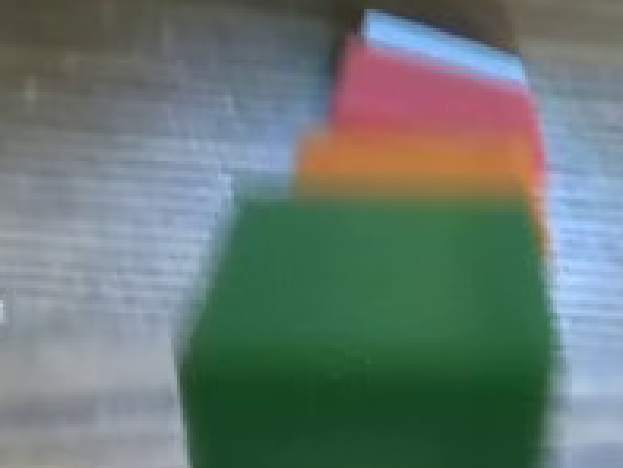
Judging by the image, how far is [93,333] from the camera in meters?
0.194

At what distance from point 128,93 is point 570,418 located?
3.91 inches

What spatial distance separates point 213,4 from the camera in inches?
6.52

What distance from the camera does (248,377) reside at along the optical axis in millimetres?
74

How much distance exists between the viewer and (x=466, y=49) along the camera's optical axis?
0.530 feet

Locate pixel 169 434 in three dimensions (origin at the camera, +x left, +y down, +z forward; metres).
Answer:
(0.026, 0.038, 0.202)

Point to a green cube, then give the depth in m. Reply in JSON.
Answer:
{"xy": [371, 400], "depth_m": 0.073}

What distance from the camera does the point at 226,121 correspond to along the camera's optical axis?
174mm

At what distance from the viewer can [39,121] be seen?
0.582 ft

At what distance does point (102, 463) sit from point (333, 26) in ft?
0.320

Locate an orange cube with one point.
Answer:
(425, 156)

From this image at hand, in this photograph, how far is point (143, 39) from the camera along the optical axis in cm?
16.9

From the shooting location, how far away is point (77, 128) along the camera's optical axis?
17.7cm

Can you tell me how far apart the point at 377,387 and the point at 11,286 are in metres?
0.131

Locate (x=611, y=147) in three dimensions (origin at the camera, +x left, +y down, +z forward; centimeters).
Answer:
(-5.1, -1.5, 16.9)

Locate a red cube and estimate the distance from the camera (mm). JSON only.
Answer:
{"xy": [434, 74], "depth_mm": 148}
